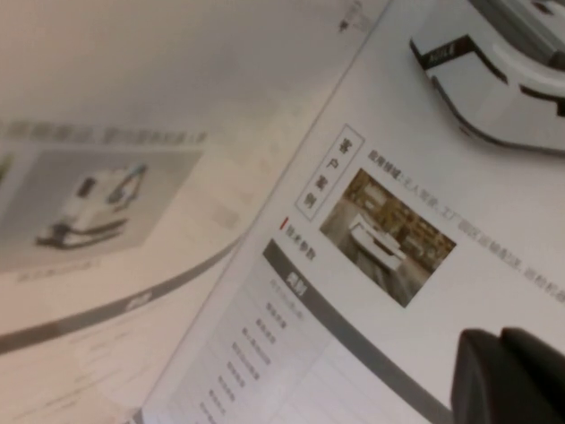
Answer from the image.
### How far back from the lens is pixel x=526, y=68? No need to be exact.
15 centimeters from the camera.

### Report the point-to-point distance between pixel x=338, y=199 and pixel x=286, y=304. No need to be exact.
4 centimeters

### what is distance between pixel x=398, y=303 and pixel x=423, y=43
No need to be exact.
Around 8 centimeters, point to point.

